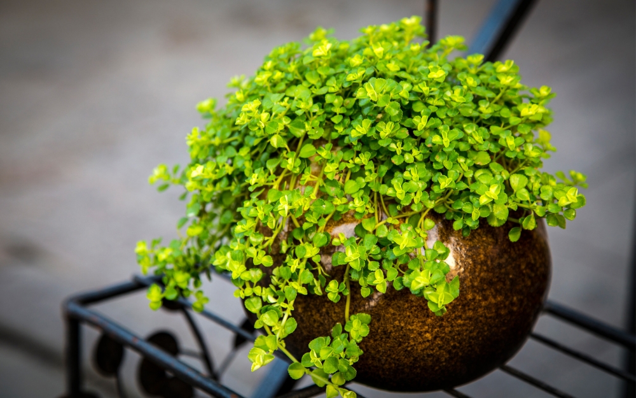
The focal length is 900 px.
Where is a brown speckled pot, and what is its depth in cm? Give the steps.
Pixel: (451, 334)
Endpoints: (295, 355), (549, 277)
Size in the image = √((549 - 295)² + (355 - 277)²) = 266 px
Real size ≈ 14.9 cm
Depth = focal length × real size / size in the image = 900 × 14.9 / 266 = 50.4 cm
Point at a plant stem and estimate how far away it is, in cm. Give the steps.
Pixel: (348, 294)
Endpoints: (347, 263), (347, 321)
Size in the image = 321 - 263 = 58 px
Real size ≈ 3.2 cm
Depth = focal length × real size / size in the image = 900 × 3.2 / 58 = 49.7 cm
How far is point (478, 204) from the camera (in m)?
0.485
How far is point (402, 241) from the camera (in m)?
0.476
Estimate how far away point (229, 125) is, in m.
0.544
